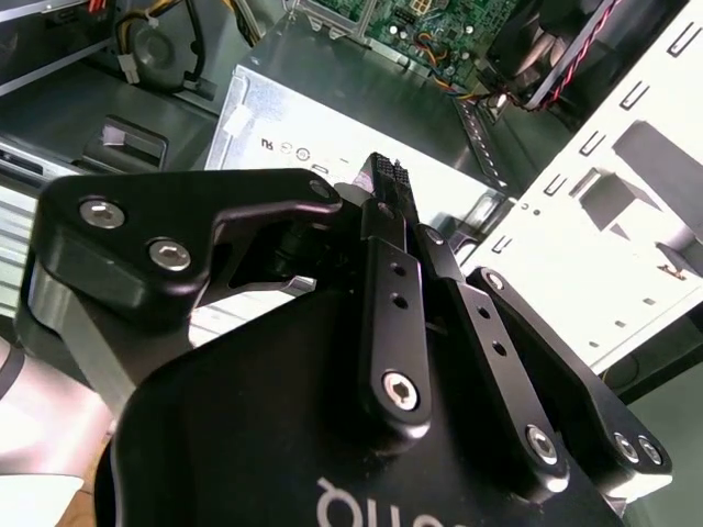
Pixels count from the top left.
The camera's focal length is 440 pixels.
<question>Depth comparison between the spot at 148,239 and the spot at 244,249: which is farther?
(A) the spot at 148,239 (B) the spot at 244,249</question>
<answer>(B)</answer>
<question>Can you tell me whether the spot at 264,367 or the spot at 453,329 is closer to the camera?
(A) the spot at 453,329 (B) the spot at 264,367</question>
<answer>(B)</answer>
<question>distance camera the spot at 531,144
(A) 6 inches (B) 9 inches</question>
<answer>(B)</answer>
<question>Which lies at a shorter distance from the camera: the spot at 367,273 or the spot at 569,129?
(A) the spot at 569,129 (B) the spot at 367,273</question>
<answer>(B)</answer>
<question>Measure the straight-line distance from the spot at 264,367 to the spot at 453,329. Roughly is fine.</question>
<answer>2 inches.</answer>
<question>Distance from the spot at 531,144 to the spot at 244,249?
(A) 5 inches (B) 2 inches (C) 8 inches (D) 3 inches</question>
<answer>(C)</answer>
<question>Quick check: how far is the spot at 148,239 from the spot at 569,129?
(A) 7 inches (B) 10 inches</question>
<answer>(A)</answer>
